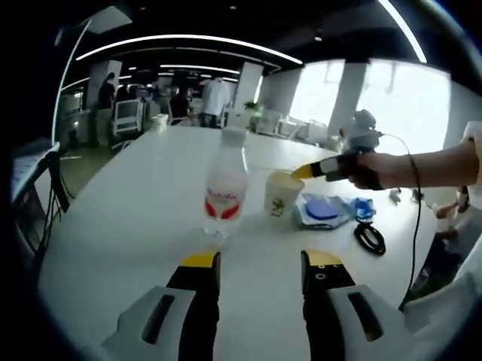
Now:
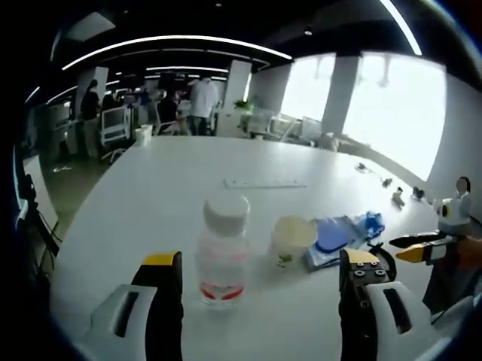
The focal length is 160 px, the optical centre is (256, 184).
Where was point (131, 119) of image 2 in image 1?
[143, 113]
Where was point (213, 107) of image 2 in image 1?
[224, 107]
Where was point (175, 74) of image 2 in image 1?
[189, 72]
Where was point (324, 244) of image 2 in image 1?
[314, 212]
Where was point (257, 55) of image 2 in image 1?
[268, 58]
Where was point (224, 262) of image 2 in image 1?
[227, 170]
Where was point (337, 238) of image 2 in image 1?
[327, 210]
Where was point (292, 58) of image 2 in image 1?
[302, 63]
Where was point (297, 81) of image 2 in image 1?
[306, 85]
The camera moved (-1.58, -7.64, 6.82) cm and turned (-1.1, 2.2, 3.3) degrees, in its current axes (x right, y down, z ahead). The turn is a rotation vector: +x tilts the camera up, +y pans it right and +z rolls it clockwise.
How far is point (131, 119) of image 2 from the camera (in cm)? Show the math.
Match in image 1: (143, 113)
Lens distortion: too large to triangulate
Estimated depth ≈ 229.4 cm
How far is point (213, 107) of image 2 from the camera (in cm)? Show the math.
Match in image 1: (224, 107)
Lens distortion: too large to triangulate
Estimated depth ≈ 236.1 cm
